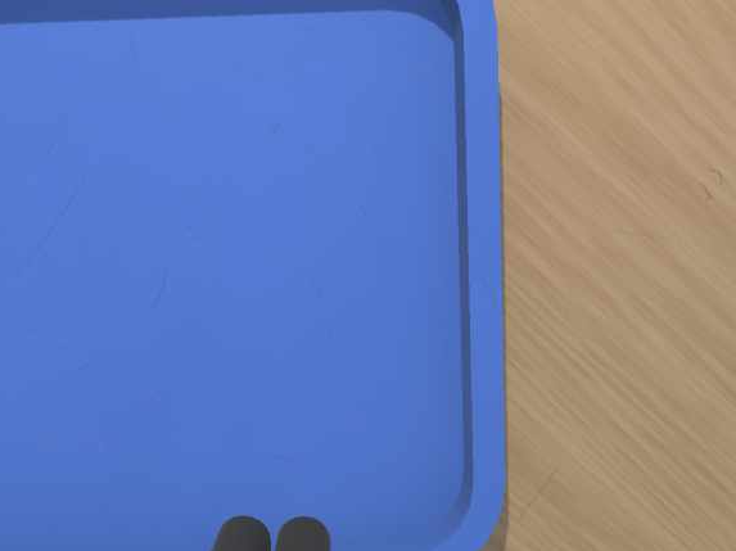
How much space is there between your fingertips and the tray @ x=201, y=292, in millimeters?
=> ~68 mm
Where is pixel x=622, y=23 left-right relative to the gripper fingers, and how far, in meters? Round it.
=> Right by 0.08 m
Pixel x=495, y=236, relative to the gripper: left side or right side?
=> Right
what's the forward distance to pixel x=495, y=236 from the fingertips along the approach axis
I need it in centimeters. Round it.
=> ~5 cm
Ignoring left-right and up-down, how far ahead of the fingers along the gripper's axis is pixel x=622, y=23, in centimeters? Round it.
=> ~6 cm
